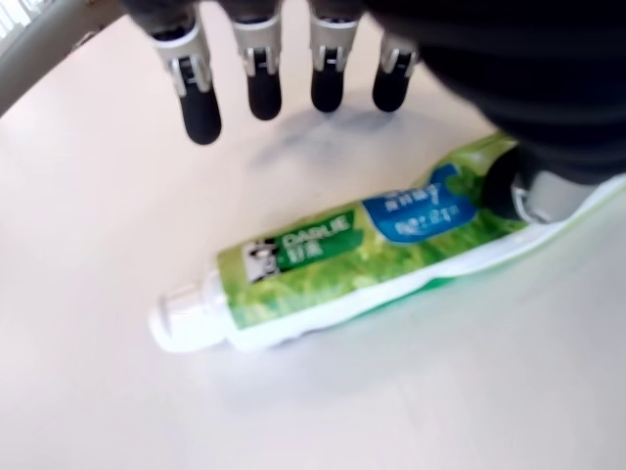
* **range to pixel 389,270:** 11.2cm.
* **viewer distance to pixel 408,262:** 11.2cm.
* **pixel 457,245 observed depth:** 11.3cm.
